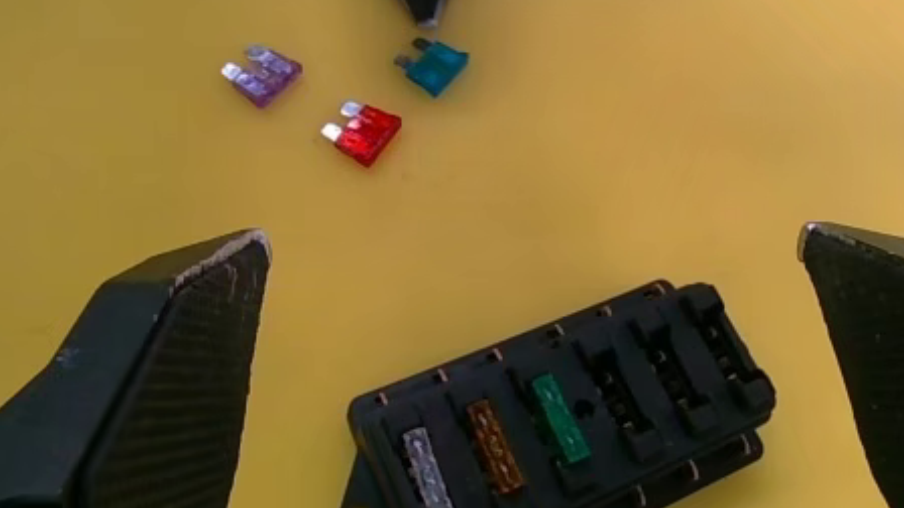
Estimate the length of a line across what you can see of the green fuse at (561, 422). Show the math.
Physical size ≈ 2.0 cm
Edges: (540, 375), (578, 459)
Size in pixels = √((578 - 540)² + (459 - 375)²) = 92 px
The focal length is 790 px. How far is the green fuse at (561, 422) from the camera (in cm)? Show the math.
Depth = focal length · physical size / size in pixels = 790 · 2.0 / 92 = 17.2 cm
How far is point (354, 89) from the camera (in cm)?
24.2
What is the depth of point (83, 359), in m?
0.066
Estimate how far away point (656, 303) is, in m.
0.198
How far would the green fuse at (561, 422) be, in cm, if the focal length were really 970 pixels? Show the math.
Depth = focal length · physical size / size in pixels = 970 · 2.0 / 92 = 21.1 cm
